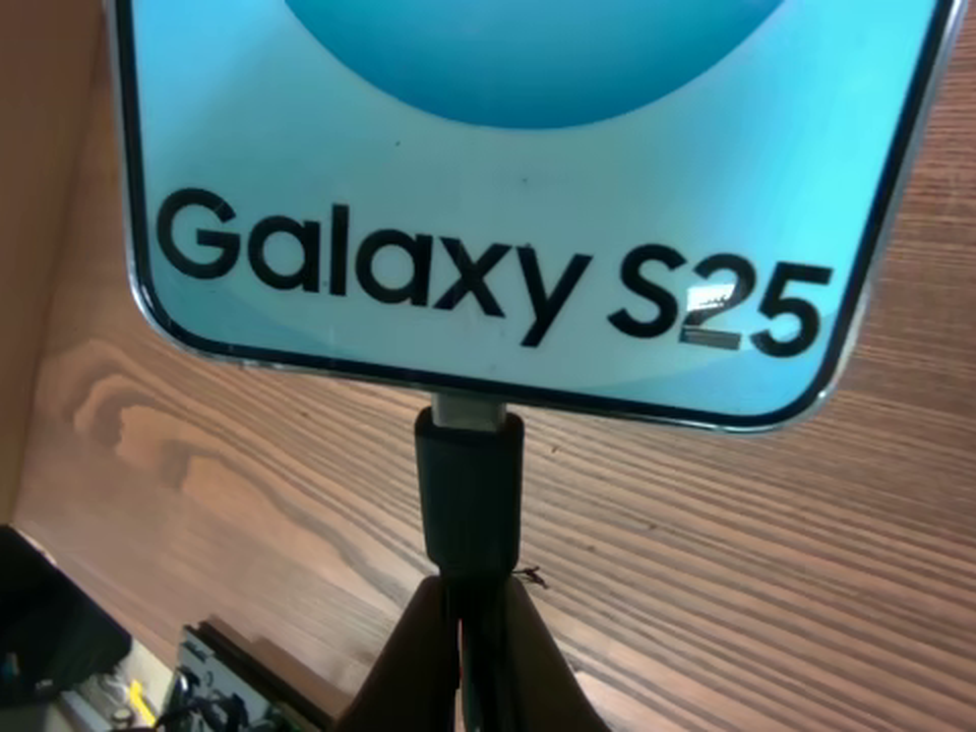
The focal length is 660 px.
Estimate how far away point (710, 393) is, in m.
0.06
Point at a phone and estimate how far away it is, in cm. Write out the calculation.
Location: (527, 202)
Edges: (129, 215), (891, 215)
Size in pixels = 891 − 129 = 762 px
True size ≈ 7.2 cm
Depth = focal length × true size ÷ size in pixels = 660 × 7.2 ÷ 762 = 6.2 cm
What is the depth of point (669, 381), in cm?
6.4
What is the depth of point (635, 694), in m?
0.31
